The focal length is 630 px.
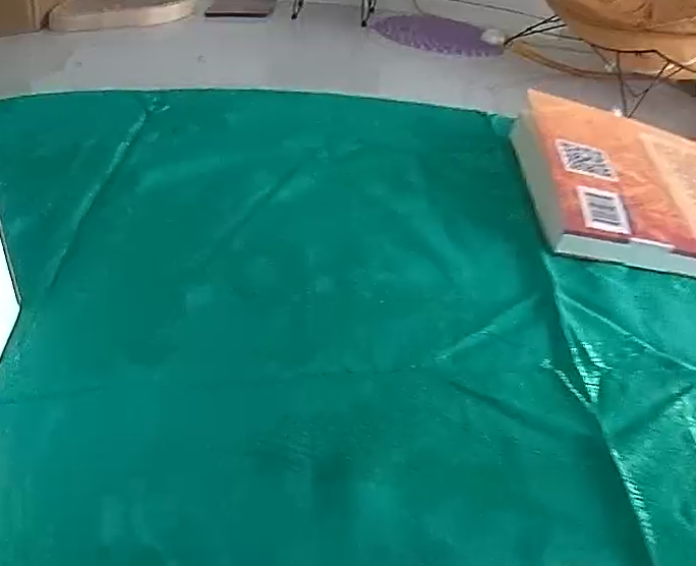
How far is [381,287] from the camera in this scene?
27.7 centimetres

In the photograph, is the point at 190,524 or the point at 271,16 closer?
the point at 190,524

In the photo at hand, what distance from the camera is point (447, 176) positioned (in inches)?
14.17

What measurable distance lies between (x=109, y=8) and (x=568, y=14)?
1.69 meters

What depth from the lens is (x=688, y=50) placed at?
147.4 cm

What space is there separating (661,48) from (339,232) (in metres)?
1.60

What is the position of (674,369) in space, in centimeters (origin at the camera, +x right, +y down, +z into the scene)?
(14.7, 3.5, 25.6)

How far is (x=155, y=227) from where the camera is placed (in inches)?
11.84

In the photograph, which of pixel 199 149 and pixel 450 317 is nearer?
pixel 450 317

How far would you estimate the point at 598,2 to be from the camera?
170.7 cm

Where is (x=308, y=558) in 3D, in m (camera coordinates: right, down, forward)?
(-0.014, 0.082, 0.178)

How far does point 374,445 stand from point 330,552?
0.04 meters

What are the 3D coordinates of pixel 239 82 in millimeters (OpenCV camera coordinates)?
(-346, -607, 1812)

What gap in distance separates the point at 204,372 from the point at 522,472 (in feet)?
0.41

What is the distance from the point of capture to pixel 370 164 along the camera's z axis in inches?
14.25

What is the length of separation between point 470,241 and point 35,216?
231 mm

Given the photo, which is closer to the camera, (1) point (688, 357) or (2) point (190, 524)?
(2) point (190, 524)

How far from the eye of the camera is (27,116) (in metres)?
0.40

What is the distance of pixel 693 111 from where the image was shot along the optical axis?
2129 millimetres

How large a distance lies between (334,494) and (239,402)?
51 millimetres

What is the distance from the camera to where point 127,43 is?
2.07m

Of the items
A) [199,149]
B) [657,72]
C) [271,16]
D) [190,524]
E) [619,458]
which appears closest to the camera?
[190,524]

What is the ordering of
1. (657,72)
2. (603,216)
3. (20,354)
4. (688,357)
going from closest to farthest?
(20,354), (688,357), (603,216), (657,72)
